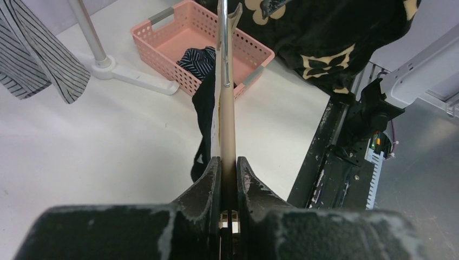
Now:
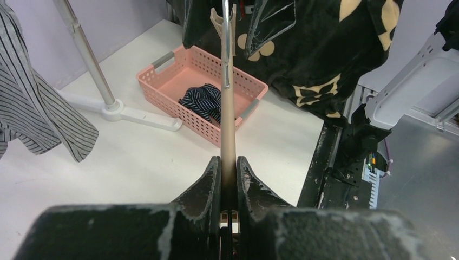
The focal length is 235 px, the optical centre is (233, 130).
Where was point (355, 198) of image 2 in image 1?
[356, 178]
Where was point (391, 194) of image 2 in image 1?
[392, 176]
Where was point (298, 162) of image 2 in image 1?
[300, 137]
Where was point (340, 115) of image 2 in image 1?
[348, 91]
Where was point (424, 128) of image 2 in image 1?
[433, 112]
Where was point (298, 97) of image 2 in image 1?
[305, 68]
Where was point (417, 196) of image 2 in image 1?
[419, 180]
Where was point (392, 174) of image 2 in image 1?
[396, 156]
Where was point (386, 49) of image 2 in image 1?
[410, 18]
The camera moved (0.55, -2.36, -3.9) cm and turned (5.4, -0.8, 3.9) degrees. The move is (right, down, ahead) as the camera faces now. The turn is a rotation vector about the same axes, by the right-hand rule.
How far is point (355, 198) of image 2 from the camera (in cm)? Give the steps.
In image 1: (356, 178)
Lens distortion: small
With the camera's turn undone = (356, 178) rotated by (-5.4, 0.8, -3.9) degrees = (367, 193)
Parallax in x = 367 − 355 = 12 px
Pixels from centre = 367 − 233 = 134 px
Depth = (focal length × move right − pixels from centre × move ahead) / parallax = (235 × 0.55 − 134 × (-3.9)) / 12 = (129.25 − (-522.6)) / 12 = 651.85 / 12 = 54.3 cm
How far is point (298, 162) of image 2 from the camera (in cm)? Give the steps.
In image 1: (300, 137)
Lens distortion: small
With the camera's turn undone = (300, 137) rotated by (-5.4, 0.8, -3.9) degrees = (305, 155)
Parallax in x = 305 − 298 = 7 px, too small to triangulate
Depth ≈ 60.1 cm
